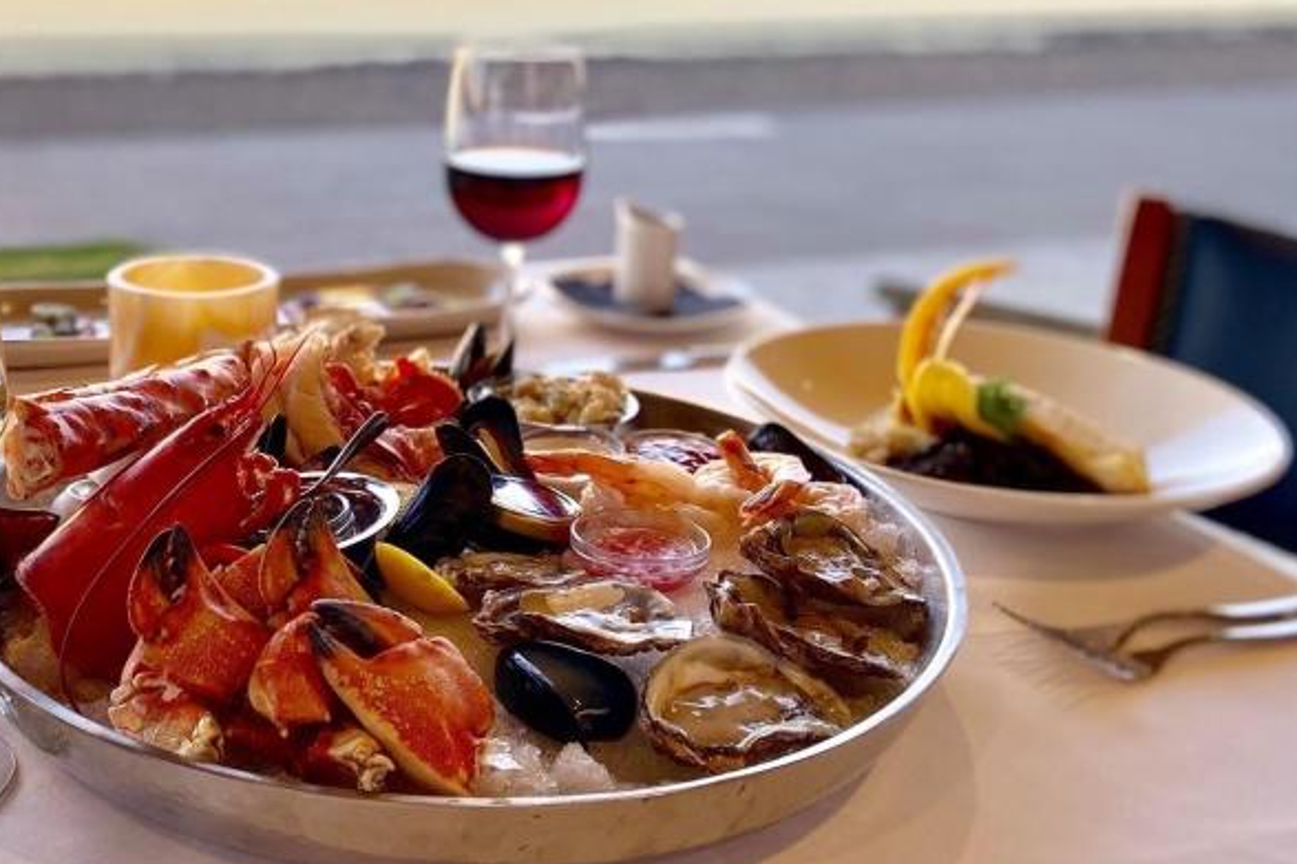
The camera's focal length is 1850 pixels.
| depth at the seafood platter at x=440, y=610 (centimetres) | 66 |
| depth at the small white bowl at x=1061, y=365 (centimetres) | 100 |
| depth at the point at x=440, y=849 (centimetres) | 56 |
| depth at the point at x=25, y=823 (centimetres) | 62 |
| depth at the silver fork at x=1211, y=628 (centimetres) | 78 |
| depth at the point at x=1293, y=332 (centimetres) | 119 |
